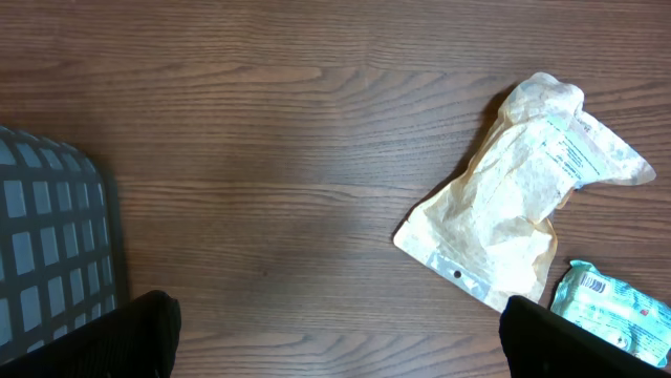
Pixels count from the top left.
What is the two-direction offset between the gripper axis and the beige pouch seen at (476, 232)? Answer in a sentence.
It's 5.4 inches to the right and 4.4 inches down in the gripper's frame.
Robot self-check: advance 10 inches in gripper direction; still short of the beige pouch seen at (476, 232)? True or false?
false
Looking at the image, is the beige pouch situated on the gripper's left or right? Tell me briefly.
Looks like right.
